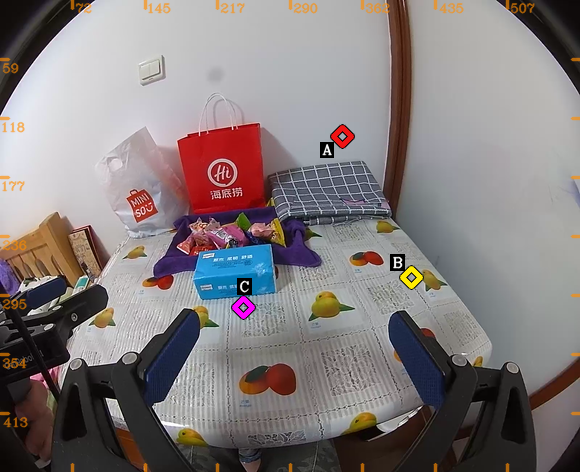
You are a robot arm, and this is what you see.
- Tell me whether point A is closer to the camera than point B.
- no
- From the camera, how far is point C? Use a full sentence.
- The distance from the camera to point C is 402 millimetres.
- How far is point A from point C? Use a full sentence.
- The straight-line distance between point A and point C is 616 millimetres.
